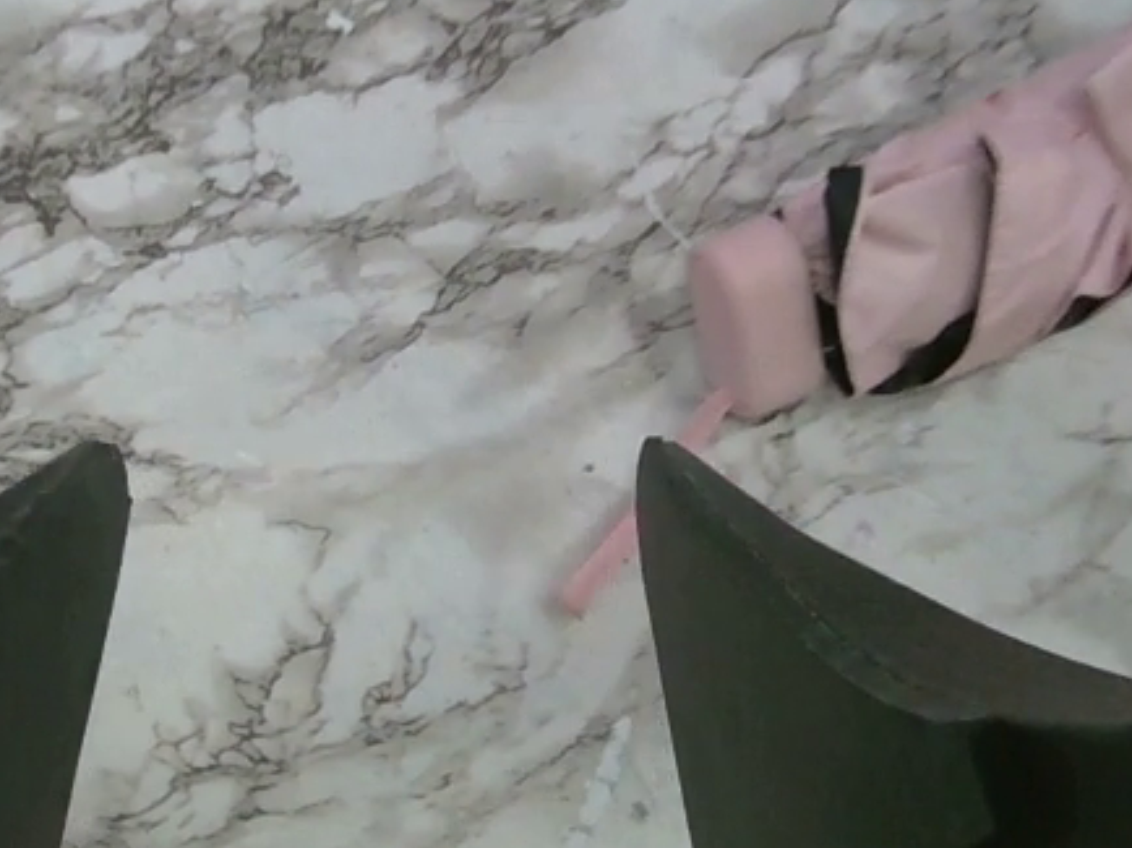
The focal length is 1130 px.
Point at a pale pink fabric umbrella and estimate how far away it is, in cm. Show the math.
Pixel: (955, 243)
Opposite edges: (915, 132), (1019, 349)
Span in the image = √((1019 - 915)² + (349 - 132)²) = 241 px
Actual span ≈ 6.4 cm
Distance = focal length · actual span / span in the image = 1130 · 6.4 / 241 = 30.0 cm
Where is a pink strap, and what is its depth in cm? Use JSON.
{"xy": [603, 575], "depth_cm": 32.3}
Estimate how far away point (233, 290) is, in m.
0.338
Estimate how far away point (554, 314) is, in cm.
34.2
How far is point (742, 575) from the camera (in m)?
0.100
